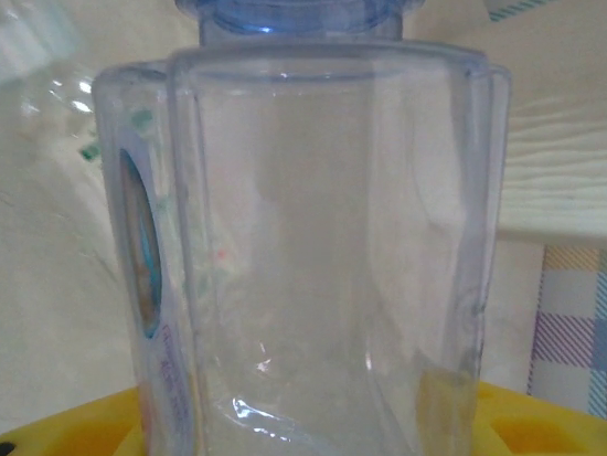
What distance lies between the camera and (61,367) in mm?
184

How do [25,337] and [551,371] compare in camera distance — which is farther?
[551,371]

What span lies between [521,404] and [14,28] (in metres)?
0.212

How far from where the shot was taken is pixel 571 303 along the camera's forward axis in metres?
0.788

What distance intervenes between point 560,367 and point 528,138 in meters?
0.593

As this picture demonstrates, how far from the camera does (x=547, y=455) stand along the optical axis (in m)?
0.059

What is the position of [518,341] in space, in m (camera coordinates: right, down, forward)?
(0.332, 0.176, 0.662)

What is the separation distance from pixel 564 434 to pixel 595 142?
31.2 cm

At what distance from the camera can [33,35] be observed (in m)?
0.177

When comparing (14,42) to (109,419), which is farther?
(14,42)

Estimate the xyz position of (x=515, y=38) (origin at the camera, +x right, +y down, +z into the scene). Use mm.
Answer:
(176, -157, 356)

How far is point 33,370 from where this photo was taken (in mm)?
176

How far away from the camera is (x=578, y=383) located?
2.396 ft

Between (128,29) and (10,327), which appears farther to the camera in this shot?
(128,29)

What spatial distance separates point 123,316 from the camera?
0.204m

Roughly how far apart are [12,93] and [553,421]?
205mm

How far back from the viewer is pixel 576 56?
31.3 cm
